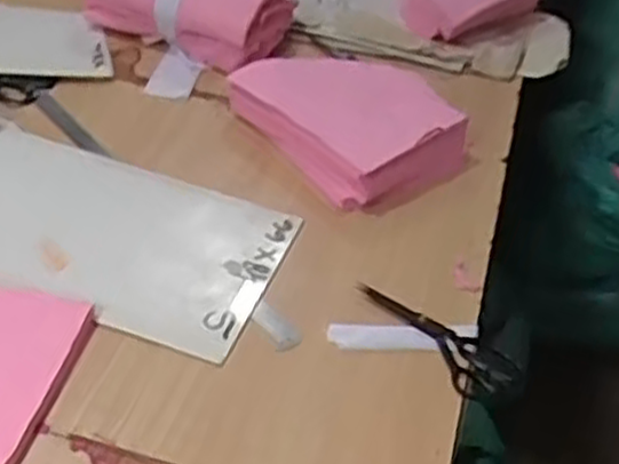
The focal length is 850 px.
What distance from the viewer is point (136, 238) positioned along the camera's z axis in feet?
3.319

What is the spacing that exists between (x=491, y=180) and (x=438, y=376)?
36.5 cm

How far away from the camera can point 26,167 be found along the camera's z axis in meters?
1.078

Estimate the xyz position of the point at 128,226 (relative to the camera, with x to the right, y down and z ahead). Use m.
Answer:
(-0.214, -0.005, 1.019)

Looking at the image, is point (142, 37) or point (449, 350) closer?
point (449, 350)

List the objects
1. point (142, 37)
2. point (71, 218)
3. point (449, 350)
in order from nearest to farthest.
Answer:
point (449, 350) → point (71, 218) → point (142, 37)

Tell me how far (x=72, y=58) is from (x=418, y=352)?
697 mm

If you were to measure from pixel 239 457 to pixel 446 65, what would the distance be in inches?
33.47

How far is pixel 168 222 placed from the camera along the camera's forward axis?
40.57 inches

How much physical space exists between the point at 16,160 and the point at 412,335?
54.9 centimetres

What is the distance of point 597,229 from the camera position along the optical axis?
5.438ft

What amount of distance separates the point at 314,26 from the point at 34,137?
529mm

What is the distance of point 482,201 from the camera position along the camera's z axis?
1.116 meters

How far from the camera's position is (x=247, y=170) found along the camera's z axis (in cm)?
115.4

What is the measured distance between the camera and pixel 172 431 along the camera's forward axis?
2.637 feet

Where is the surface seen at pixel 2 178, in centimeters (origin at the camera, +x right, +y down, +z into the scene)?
(-37.8, -6.5, 107.0)

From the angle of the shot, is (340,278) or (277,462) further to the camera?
(340,278)

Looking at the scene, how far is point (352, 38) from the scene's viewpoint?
144.8cm

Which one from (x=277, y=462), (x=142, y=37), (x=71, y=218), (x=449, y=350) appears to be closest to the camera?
(x=277, y=462)

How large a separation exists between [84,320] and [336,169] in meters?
0.376

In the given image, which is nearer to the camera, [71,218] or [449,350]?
[449,350]

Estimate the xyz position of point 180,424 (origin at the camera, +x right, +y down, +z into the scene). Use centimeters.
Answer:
(-12.4, 18.5, 81.3)

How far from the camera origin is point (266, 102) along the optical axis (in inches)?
47.29
